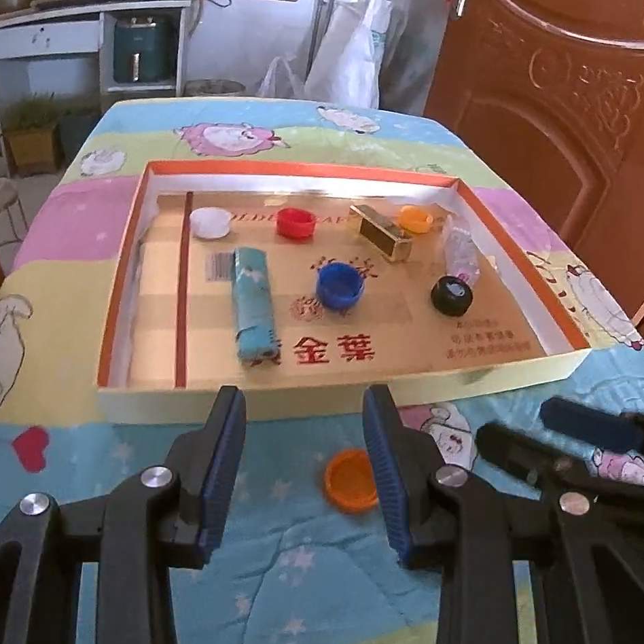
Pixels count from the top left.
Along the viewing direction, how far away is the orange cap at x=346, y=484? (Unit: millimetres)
~180mm
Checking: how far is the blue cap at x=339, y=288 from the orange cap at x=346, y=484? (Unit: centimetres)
~12.7cm
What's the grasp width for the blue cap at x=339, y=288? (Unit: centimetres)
~3.1cm
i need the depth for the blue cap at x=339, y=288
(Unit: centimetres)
~26.7cm
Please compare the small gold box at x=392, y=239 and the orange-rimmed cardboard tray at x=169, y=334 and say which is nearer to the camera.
the orange-rimmed cardboard tray
